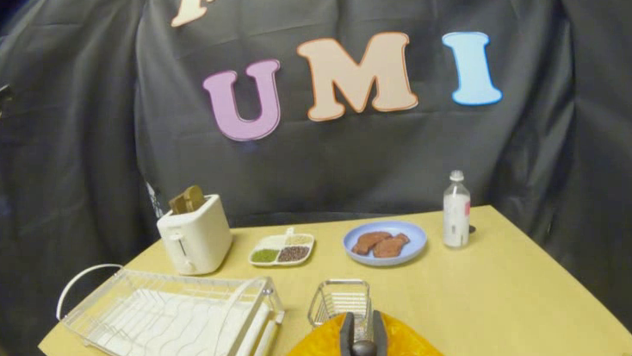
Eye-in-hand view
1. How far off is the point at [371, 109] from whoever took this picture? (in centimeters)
Close to 89.3 cm.
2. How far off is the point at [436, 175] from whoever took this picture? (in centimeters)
Close to 86.7 cm.
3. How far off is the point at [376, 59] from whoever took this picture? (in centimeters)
Close to 85.0 cm.
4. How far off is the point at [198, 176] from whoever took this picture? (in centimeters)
Close to 107.9 cm.
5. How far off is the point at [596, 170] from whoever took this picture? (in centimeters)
Close to 58.1 cm.
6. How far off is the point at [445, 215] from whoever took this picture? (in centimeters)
Close to 57.4 cm.
